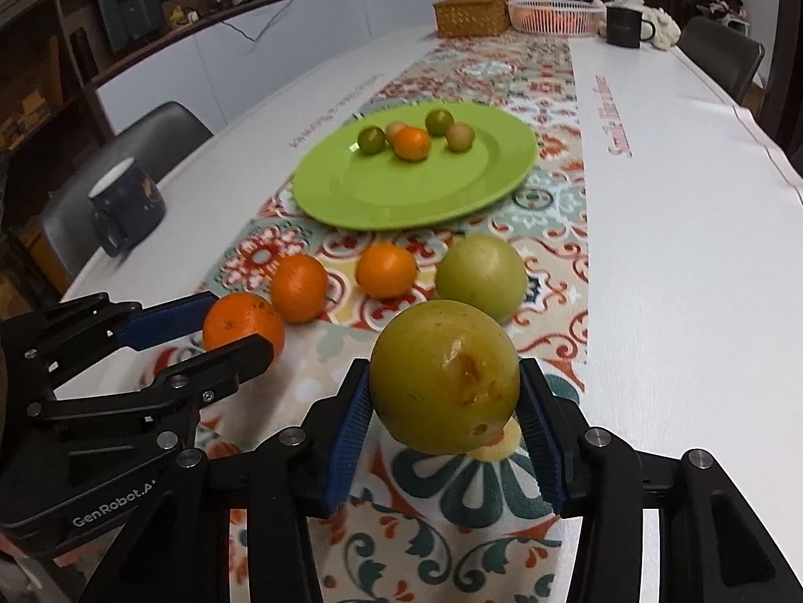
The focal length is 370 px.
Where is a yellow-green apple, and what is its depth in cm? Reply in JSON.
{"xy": [444, 377], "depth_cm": 9.5}
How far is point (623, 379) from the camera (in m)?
0.165
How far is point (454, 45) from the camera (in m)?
0.686
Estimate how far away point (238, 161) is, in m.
0.415
